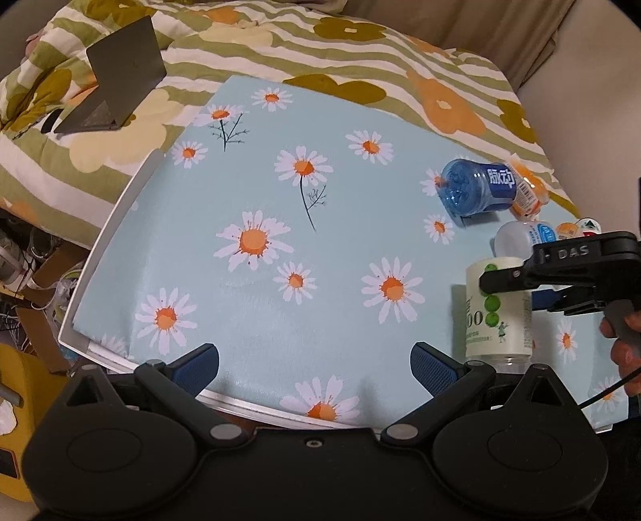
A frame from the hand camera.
point (408, 250) z distance from camera (centimetres)	28.4
camera depth of point (492, 225) (centimetres)	32.7
extra depth of point (180, 205) over point (103, 359) (centimetres)	6.4
distance camera to point (479, 249) (centimetres)	30.7
